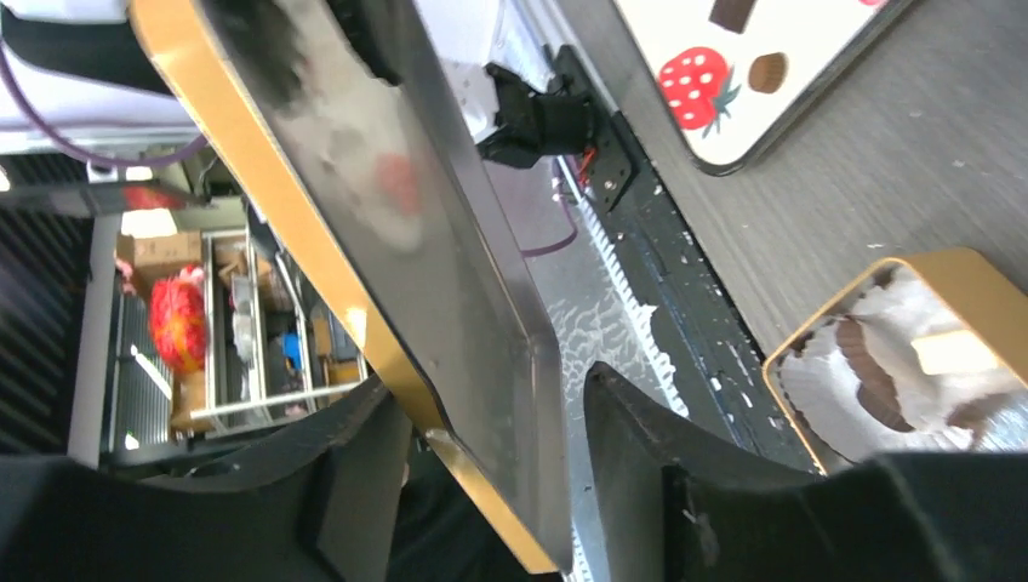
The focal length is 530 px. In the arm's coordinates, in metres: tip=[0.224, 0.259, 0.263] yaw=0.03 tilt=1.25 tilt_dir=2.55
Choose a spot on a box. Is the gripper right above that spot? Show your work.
Box: at (965, 281)
Where the gripper would land: (963, 284)
Offset right in the image ≈ -0.004 m
Offset up in the image ≈ 0.000 m
Image right, in the arm's axes = (cos(yaw), sin(yaw)) = (cos(0.03), sin(0.03)) = (1.000, 0.030)
Image up, in the arm's axes = (-sin(yaw), cos(yaw)) = (-0.030, 1.000)
Move = offset right × image right + offset up × image up = -0.004 × (1.000, 0.030) + 0.000 × (-0.030, 1.000) = (-0.004, 0.000) m
New position = tip + move = (0.224, 0.259) + (-0.004, 0.000) = (0.220, 0.259) m
Length of the move = √((-0.004)² + 0.000²) = 0.004 m
Lined up (within 0.02 m)? 0.004 < 0.02, so yes
